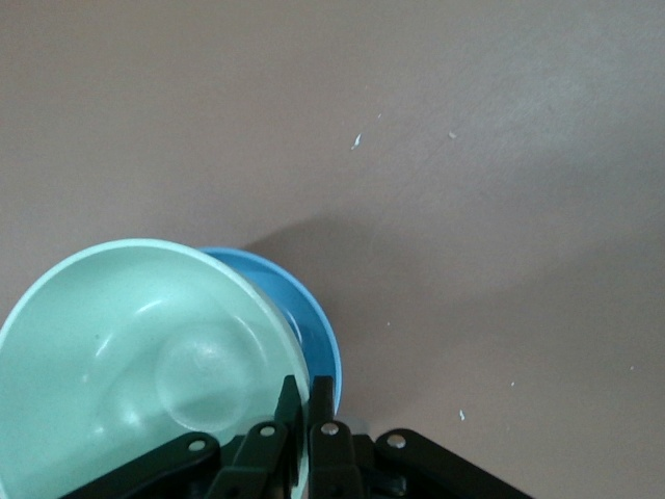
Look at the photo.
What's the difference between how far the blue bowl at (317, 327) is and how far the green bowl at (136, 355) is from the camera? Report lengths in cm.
about 3 cm
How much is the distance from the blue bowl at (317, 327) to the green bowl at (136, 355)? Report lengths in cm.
about 9 cm
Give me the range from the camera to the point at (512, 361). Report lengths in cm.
about 25 cm
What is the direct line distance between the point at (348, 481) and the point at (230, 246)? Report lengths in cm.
about 20 cm
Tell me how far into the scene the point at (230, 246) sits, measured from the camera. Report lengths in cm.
about 26 cm
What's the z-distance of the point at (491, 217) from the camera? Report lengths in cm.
about 24 cm
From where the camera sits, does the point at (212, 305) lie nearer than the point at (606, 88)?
yes
